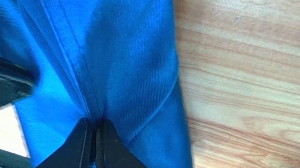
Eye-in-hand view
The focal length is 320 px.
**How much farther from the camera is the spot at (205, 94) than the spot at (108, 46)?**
2.9 cm

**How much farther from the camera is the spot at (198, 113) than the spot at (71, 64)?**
4.1 cm

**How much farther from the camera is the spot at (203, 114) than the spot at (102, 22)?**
3.8 cm

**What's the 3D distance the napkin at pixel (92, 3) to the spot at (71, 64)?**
2.8 cm

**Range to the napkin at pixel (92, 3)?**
13.8 cm

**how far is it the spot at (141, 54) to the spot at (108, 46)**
1.6 cm

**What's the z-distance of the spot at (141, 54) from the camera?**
14.9 cm

